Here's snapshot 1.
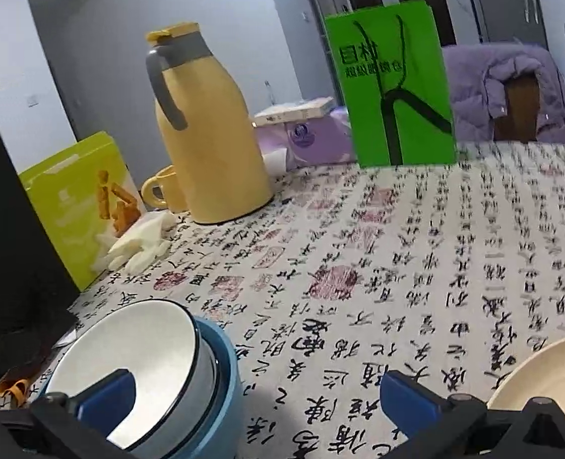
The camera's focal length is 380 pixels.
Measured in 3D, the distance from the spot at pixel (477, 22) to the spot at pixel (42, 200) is 324.7 centimetres.
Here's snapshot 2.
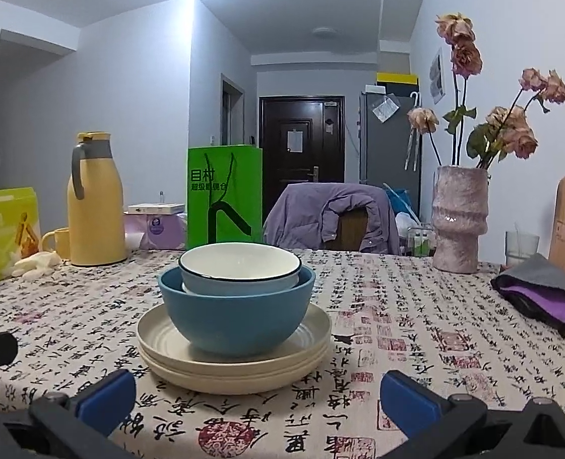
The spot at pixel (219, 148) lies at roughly 93.2 centimetres from the camera.
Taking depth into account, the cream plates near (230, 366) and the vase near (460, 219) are 68.9 centimetres apart.
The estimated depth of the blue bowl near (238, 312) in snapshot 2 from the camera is 29.4 centimetres.
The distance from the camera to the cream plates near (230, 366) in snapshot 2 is 28.6 centimetres.
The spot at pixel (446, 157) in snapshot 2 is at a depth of 235.8 centimetres.
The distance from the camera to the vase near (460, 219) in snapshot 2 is 79.1 centimetres.
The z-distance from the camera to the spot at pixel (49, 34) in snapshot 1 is 340.4 centimetres.
